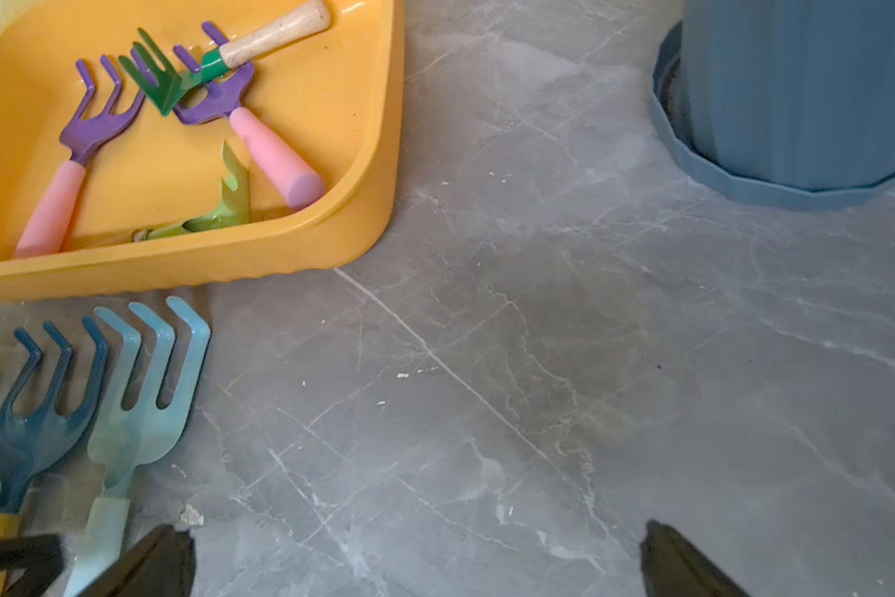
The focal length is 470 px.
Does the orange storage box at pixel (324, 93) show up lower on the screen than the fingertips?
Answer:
no
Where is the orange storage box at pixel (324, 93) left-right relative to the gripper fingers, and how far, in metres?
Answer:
left: 0.058 m
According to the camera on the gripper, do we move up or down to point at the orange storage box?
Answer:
up
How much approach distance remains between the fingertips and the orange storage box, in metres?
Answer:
0.317 m
